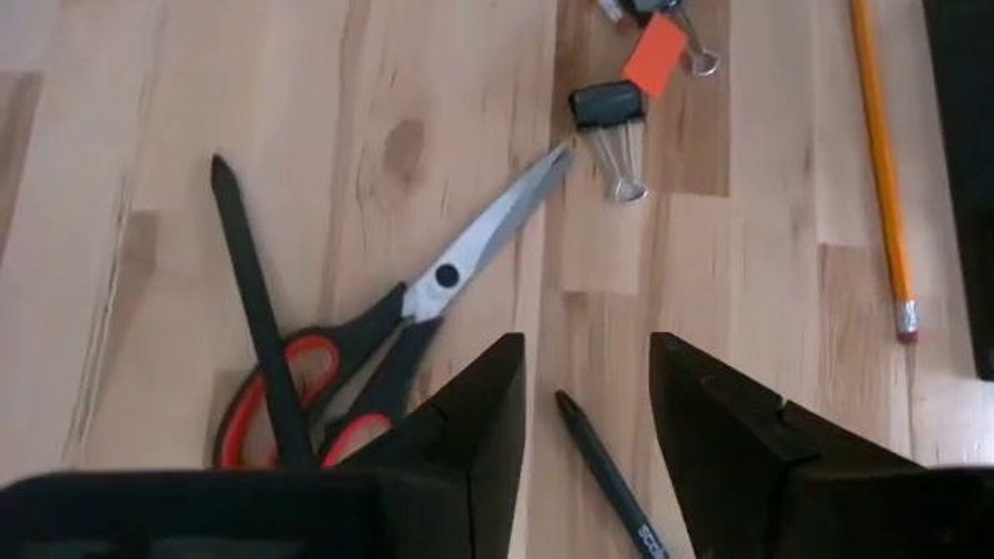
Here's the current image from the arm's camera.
Operator: If the scissors @ (x=309, y=361) had been mistakenly moved to exactly where the orange pencil @ (x=906, y=314) is, which way would it need to go back in the image, left or right?
(a) right
(b) left
Robot: (b)
Operator: Would moving the scissors @ (x=309, y=361) a bit to the left, as the camera sees it, bring it sideways closer to the orange pencil @ (x=906, y=314)?
(a) yes
(b) no
Robot: (b)
